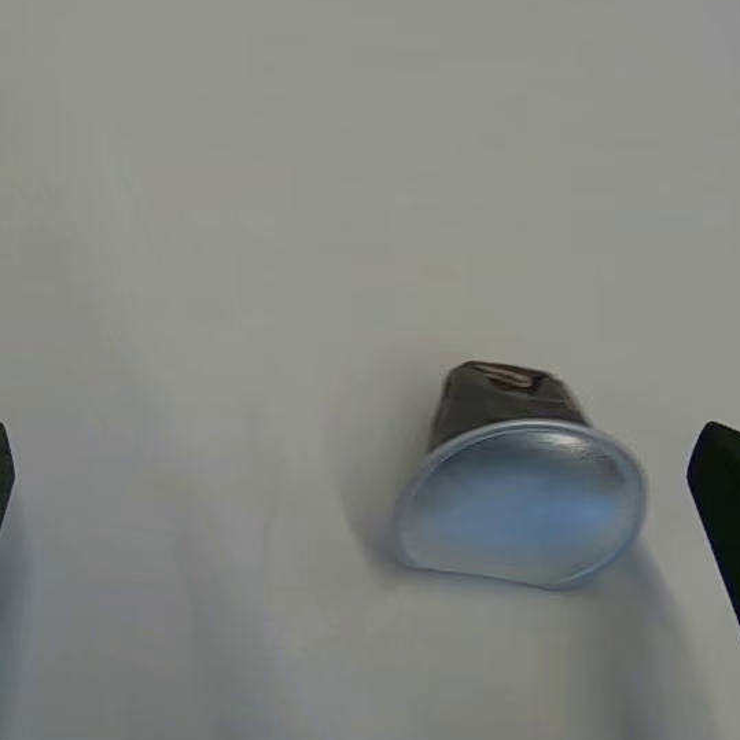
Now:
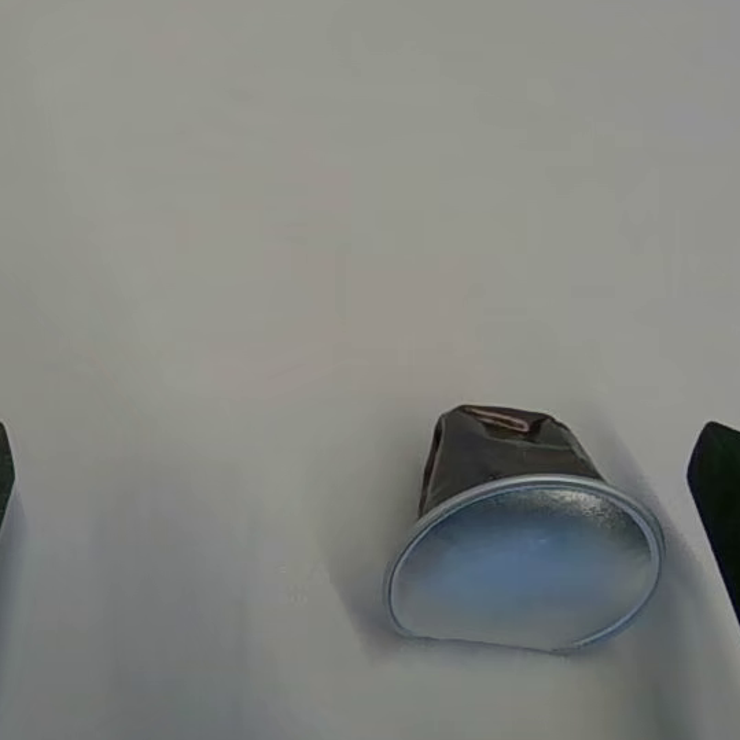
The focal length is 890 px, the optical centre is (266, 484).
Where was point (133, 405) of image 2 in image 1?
[140, 359]
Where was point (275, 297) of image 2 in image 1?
[274, 263]
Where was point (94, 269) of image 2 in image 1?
[107, 233]
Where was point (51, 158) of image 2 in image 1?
[71, 129]
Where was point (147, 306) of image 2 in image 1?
[156, 269]
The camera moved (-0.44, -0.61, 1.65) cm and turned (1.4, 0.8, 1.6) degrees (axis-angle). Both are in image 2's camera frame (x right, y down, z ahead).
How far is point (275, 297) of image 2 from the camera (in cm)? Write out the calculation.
Same point in image 1: (274, 263)
Lens distortion: small
Without the rotation = (274, 263) rotated by (-1.4, -0.8, -1.6) degrees = (256, 286)
Parallax in x = 256 - 275 = -19 px
Pixels from centre = 256 - 266 = -10 px
Depth = (focal length * move right - pixels from centre * move ahead) / parallax = (890 * (-0.44) - (-10) * 1.65) / (-19) = (-391.6 - (-16.5)) / (-19) = -375.1 / (-19) = 19.7 cm
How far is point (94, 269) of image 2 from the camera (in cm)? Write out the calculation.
Same point in image 1: (107, 233)
Lens distortion: small
Without the rotation = (107, 233) rotated by (-1.4, -0.8, -1.6) degrees = (89, 260)
Parallax in y = 260 - 269 = -9 px, too small to triangulate
Depth ~ 19.3 cm
